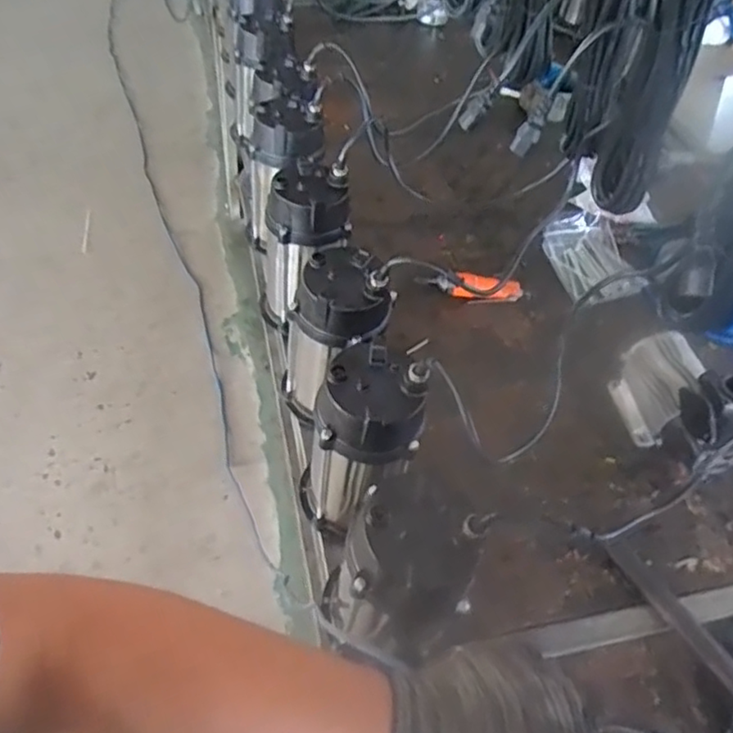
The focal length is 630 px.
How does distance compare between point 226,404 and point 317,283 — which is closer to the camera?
point 317,283

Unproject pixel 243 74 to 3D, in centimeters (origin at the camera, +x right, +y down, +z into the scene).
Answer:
(-24.5, -58.1, 120.9)

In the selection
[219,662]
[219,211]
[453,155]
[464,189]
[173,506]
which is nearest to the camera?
[219,662]

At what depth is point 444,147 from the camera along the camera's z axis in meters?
1.421

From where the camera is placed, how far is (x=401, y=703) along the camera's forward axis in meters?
0.449

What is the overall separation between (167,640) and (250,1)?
128.4 cm

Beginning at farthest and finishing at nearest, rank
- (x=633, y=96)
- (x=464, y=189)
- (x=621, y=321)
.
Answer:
(x=464, y=189) > (x=621, y=321) > (x=633, y=96)

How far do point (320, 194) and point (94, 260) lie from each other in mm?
1514

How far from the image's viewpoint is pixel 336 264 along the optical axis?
788mm

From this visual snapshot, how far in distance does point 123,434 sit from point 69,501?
22.7 cm

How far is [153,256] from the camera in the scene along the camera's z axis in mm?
2192

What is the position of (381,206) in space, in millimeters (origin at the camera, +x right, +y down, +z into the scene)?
(31, -351, 1360)

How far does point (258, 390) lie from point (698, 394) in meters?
1.269

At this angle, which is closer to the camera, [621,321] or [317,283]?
[317,283]

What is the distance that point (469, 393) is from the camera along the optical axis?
982 mm

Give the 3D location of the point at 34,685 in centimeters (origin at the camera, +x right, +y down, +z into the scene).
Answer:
(-19.7, 18.8, 37.5)

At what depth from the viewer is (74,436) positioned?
1711mm

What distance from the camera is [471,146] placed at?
146.6 centimetres

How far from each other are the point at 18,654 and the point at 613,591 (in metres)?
0.701

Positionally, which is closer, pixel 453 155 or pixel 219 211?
pixel 453 155

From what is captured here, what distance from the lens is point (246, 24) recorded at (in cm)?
117.5

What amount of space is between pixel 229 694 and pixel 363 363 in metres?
0.357

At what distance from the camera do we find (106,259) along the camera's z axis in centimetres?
212.9
